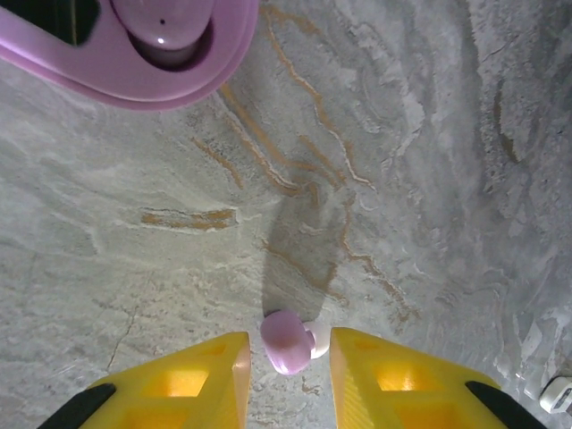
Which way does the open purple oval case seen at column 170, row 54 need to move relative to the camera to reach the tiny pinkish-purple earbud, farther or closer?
farther
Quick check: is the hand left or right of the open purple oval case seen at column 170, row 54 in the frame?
right
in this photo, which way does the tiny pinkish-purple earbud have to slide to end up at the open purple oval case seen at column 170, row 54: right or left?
left
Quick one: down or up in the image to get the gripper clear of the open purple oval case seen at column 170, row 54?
down
